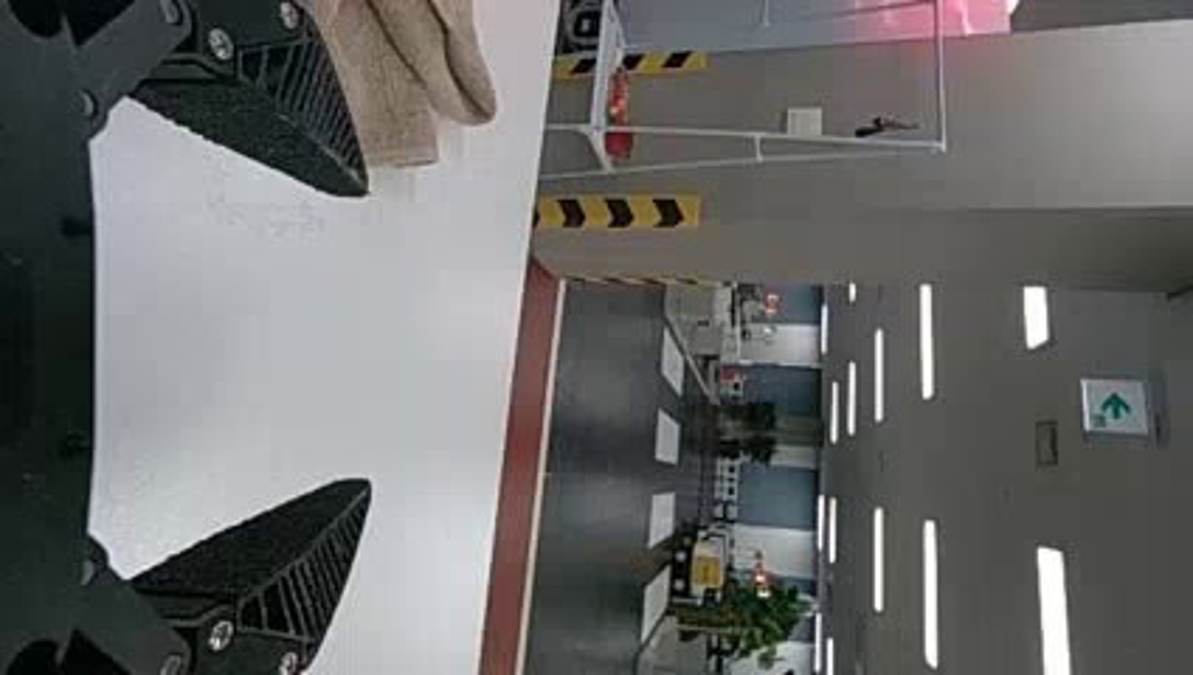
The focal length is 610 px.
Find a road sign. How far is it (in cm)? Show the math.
Location: (1115, 412)
Edge pixels: (1115, 381), (1115, 431)
Apparent size = 431 - 381 = 50 px
Physical size ≈ 22.1 cm
Distance = focal length · physical size / apparent size = 610 · 22.1 / 50 = 269.6 cm
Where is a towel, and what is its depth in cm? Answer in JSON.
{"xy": [403, 49], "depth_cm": 36.0}
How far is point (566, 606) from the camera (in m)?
3.69
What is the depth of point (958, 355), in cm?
534.1
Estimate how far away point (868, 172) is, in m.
2.15
